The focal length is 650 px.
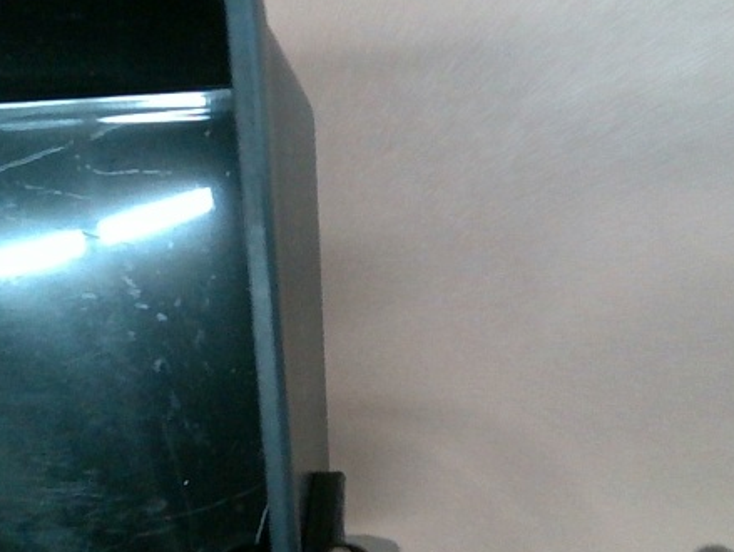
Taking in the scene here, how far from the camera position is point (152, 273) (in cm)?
20.8

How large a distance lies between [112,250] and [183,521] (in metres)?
0.095

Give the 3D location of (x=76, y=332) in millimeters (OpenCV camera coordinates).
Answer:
(-97, 19, 212)

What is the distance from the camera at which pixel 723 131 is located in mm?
229

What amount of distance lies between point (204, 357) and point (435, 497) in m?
0.107

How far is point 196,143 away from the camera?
0.199 m

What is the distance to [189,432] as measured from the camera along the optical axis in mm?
215

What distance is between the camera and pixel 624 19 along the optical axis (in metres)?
0.225

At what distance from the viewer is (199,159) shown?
0.200 m

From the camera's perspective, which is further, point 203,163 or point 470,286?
point 470,286

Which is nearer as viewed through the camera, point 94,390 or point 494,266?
point 94,390

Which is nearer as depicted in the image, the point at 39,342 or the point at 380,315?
the point at 39,342

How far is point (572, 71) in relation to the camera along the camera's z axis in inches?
8.96

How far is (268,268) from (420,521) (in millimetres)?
184

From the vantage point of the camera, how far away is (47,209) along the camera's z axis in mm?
206

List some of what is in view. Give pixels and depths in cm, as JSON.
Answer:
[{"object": "box wall", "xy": [273, 370], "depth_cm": 10.4}]

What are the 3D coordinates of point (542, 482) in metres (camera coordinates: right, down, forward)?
(0.067, 0.079, 0.249)

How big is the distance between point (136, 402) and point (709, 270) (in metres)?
0.208
